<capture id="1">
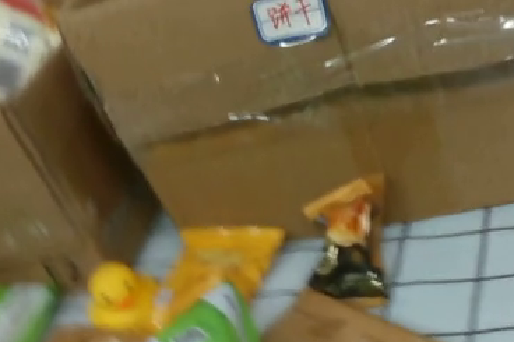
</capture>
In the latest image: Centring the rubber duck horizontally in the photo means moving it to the right.
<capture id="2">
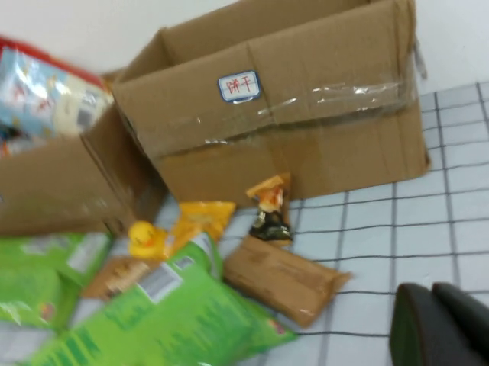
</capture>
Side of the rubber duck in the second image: left.
